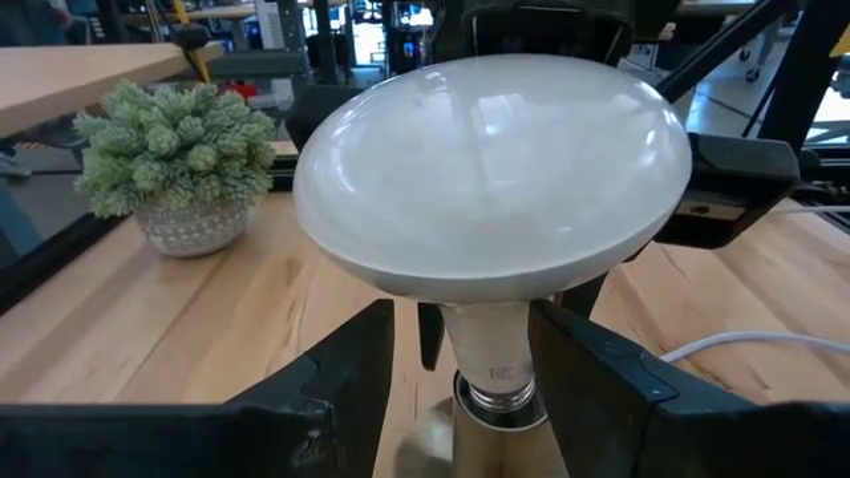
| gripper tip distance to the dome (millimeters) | 44 |
